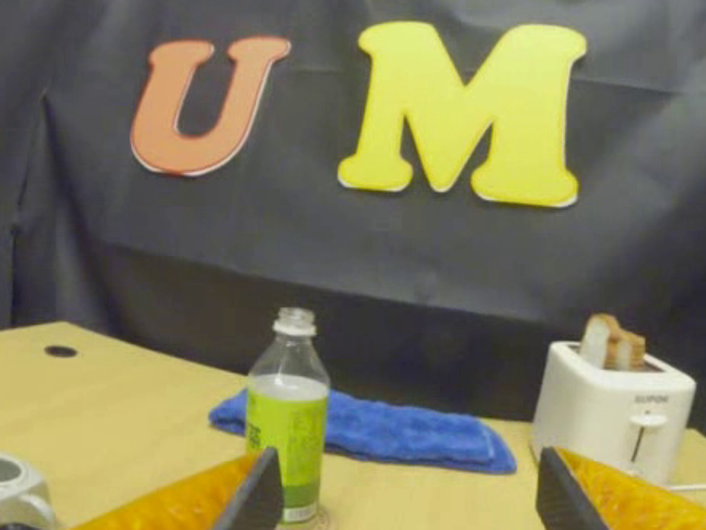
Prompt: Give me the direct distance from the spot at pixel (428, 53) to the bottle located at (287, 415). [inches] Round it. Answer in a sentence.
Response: From the spot at pixel (428, 53) to the bottle located at (287, 415) it is 26 in.

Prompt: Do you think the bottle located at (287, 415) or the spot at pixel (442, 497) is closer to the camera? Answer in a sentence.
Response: Of the bottle located at (287, 415) and the spot at pixel (442, 497), the camera is closer to the bottle located at (287, 415).

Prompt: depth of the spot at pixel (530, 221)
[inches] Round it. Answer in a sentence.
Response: The picture puts the spot at pixel (530, 221) at a depth of 27 in.

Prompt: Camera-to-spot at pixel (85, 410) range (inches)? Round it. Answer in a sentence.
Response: The range from the camera to the spot at pixel (85, 410) is 22 in.

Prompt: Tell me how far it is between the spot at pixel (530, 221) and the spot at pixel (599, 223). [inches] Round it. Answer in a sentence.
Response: Measured in 3D, the distance from the spot at pixel (530, 221) to the spot at pixel (599, 223) is 4 in.

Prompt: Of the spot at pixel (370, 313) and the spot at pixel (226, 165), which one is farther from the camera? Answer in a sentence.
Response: Checking the spot at pixel (226, 165) against the spot at pixel (370, 313), the farther from the camera turns out to be the spot at pixel (226, 165).

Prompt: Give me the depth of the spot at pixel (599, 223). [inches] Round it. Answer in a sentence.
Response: Seen from the camera, the spot at pixel (599, 223) lies at a depth of 25 in.

